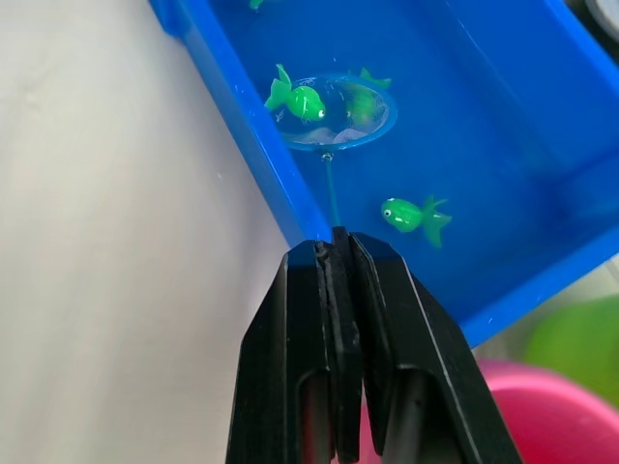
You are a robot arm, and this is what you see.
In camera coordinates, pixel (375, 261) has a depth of 0.073 m.
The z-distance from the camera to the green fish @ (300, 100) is 0.210 m.
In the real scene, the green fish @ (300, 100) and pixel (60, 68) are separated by 0.148 m, point to point.
